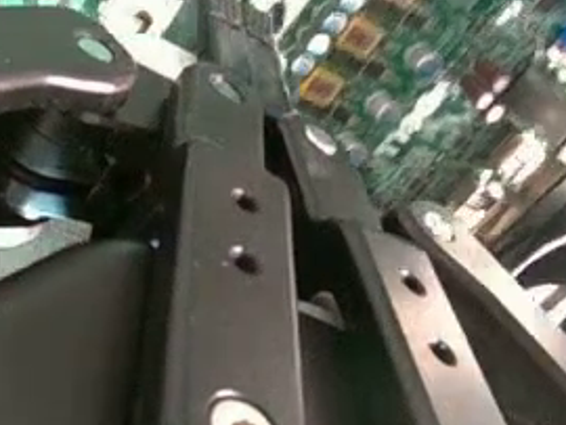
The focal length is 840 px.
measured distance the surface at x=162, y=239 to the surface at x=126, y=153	1.1 inches
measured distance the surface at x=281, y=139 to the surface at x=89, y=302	2.2 inches
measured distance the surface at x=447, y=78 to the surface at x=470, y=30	0.7 inches
